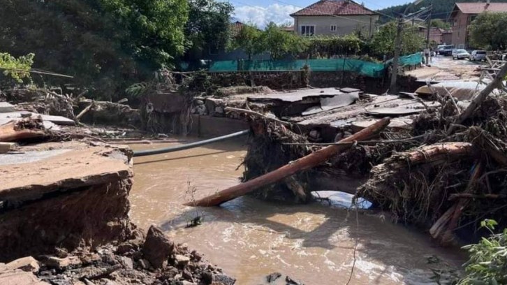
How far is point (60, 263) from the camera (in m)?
3.682
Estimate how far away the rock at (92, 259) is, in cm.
397.5
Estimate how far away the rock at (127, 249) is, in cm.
444.5
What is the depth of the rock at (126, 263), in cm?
421.5
